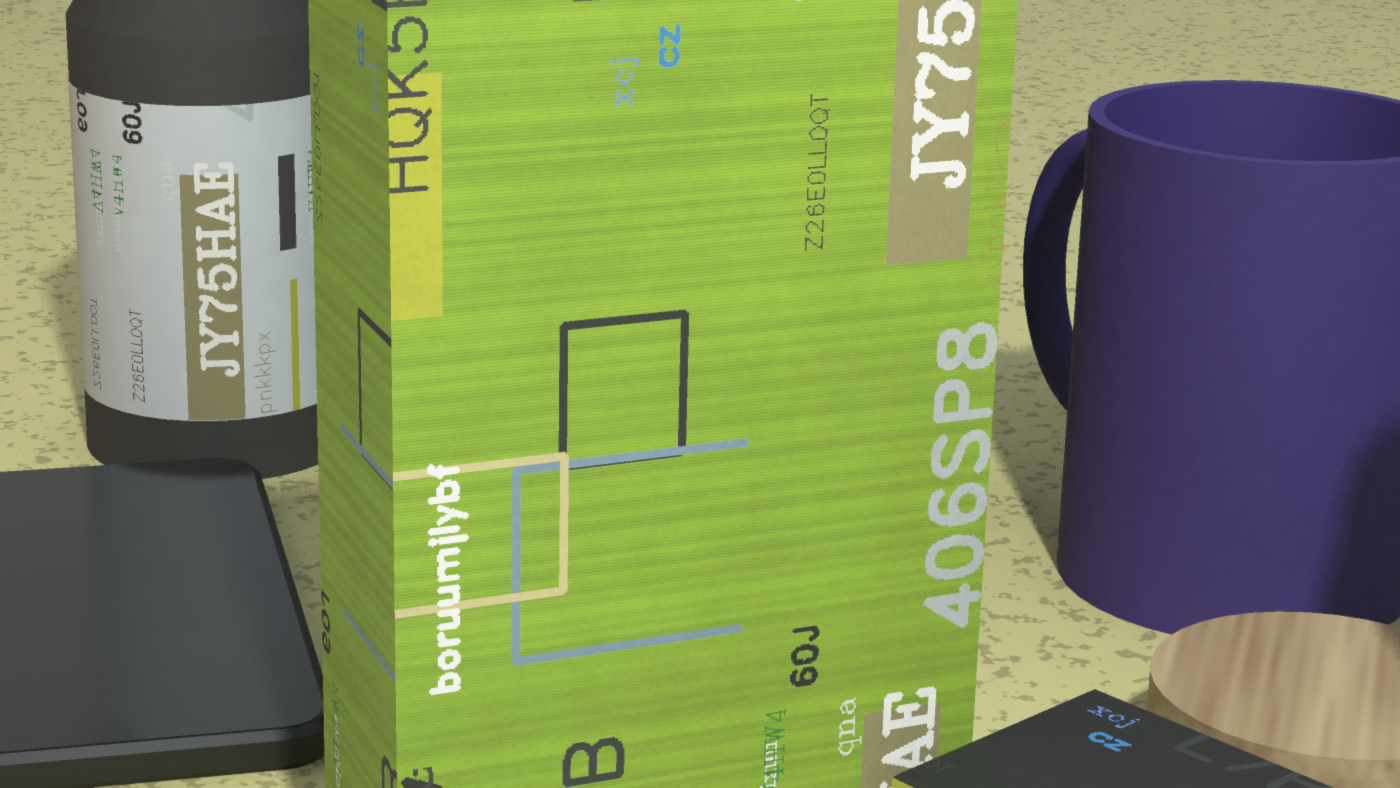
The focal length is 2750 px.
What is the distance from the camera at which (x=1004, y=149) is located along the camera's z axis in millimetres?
397

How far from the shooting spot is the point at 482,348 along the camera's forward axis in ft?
1.227

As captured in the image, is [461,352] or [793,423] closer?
[461,352]

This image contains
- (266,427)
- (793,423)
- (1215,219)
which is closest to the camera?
(793,423)

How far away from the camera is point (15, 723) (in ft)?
1.592

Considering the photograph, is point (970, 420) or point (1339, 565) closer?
point (970, 420)

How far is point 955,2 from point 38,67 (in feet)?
2.323

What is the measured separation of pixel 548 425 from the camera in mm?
381

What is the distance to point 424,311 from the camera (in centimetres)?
36.9

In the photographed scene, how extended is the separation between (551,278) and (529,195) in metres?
0.012

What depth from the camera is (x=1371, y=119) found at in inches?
22.74

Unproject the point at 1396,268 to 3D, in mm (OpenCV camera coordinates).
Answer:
(134, -24, 531)

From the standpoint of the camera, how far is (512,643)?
39.0 cm

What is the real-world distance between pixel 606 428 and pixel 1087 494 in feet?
0.665

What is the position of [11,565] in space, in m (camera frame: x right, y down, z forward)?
(-0.138, 0.034, 0.553)

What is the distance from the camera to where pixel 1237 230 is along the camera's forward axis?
1.724ft

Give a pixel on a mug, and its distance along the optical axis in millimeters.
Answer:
[1225, 350], 533 millimeters

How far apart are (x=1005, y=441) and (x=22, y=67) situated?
0.510 meters
